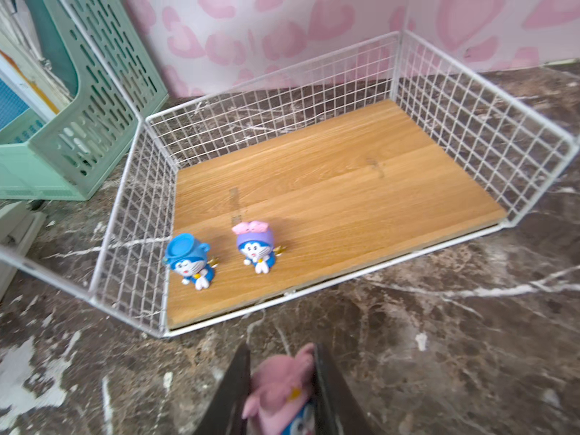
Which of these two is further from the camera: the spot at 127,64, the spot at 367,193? The spot at 127,64.
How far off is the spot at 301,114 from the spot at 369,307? 26.8 cm.
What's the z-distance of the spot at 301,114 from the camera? 35.7 cm.
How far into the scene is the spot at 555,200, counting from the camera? 21.6 cm.
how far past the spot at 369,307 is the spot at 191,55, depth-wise 24.8 cm.
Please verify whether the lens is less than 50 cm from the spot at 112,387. Yes.
